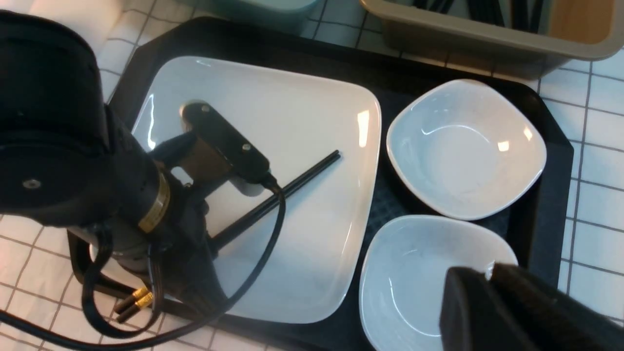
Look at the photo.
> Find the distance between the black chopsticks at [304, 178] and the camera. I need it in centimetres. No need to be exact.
42 cm
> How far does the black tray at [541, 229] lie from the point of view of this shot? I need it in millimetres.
375 mm
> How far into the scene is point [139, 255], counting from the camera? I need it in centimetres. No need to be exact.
28 cm
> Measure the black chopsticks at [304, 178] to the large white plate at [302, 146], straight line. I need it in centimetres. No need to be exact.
3 cm
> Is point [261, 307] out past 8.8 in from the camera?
yes
